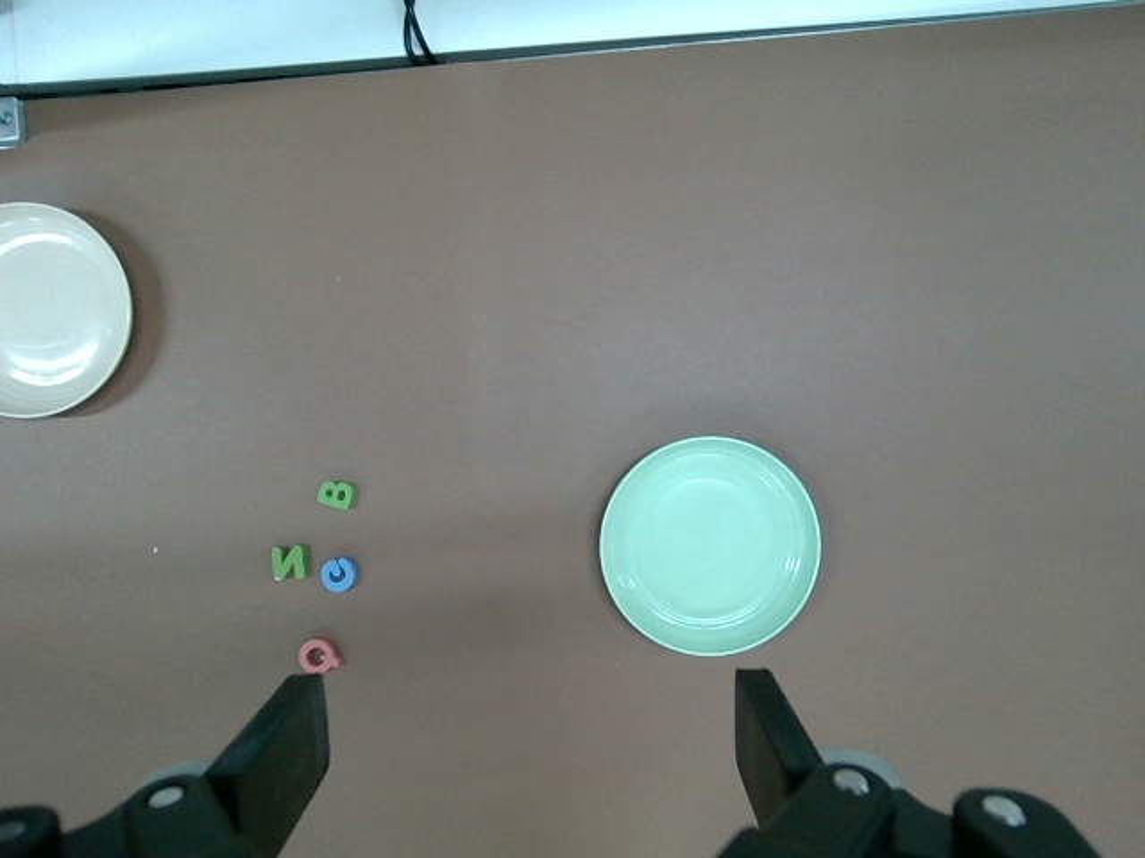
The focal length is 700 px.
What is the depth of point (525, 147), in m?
0.641
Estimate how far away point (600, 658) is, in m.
0.647
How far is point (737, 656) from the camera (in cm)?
64.4
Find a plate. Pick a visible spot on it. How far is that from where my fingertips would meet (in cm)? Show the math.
Where the fingertips would meet: at (531, 683), depth ≈ 16.4 cm
Plate: at (709, 528), depth ≈ 64.1 cm
Ahead = object depth - fingertip depth = 64.1 - 16.4 = 47.7 cm
Right of the fingertips ≈ 13.3 cm
Down from the fingertips ≈ 2.9 cm
Straight-line distance = √(ahead² + right² + down²) = √(47.7² + 13.3² + 2.9²) = 49.6 cm
